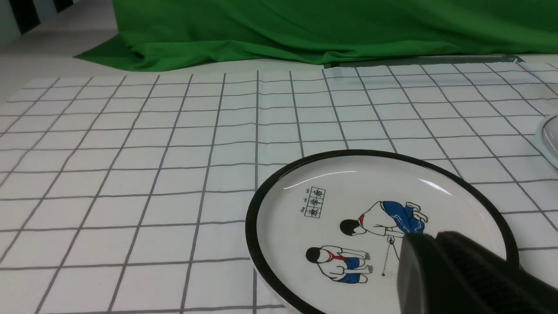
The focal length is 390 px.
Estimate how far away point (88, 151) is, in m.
0.406
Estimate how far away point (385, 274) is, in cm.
26.7
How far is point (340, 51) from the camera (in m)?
0.596
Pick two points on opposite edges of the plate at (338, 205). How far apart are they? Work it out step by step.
True size ≈ 18.6 cm
Opposite edges: (246, 232), (511, 232)
Size in the image = 511 - 246 = 265 px
